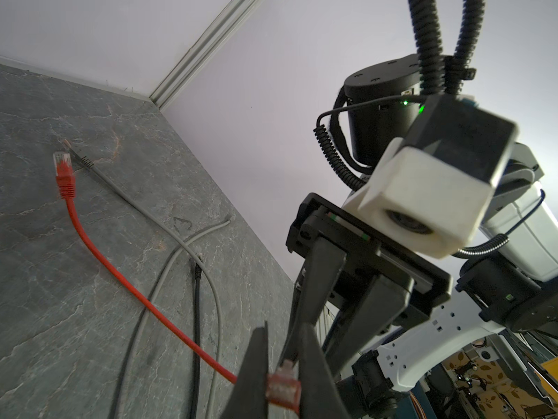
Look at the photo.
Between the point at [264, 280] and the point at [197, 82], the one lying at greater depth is the point at [197, 82].
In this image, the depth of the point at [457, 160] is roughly 7.4 centimetres.
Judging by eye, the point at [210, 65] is 63.8 centimetres from the camera.
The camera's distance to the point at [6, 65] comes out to 31.1 centimetres.
